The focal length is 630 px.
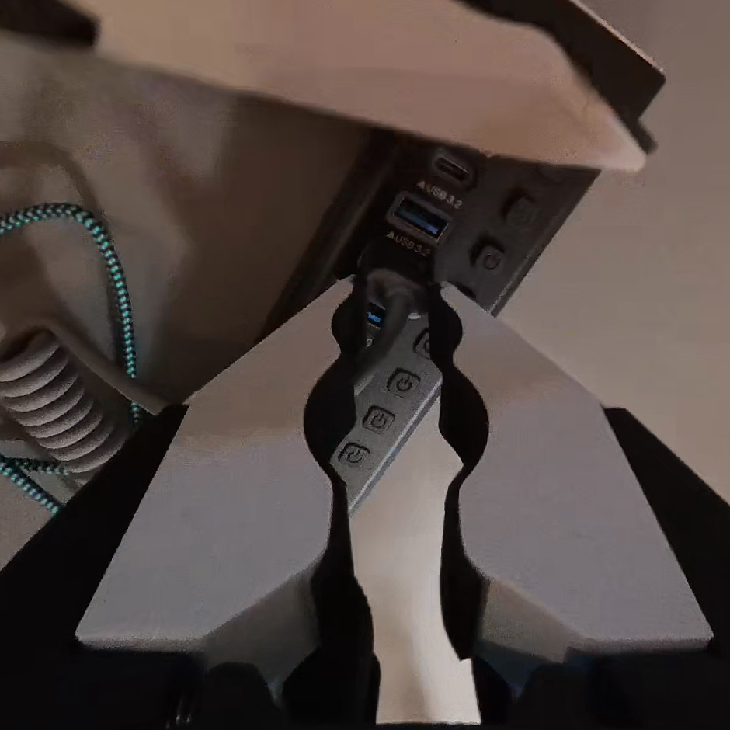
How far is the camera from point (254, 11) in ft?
0.179

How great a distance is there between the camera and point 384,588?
24.9cm

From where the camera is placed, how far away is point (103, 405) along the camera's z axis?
0.184 metres

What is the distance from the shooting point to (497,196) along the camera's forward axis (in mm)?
147

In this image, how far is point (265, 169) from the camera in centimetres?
16.9

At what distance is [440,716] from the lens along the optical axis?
292mm

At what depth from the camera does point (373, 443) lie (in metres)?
0.181
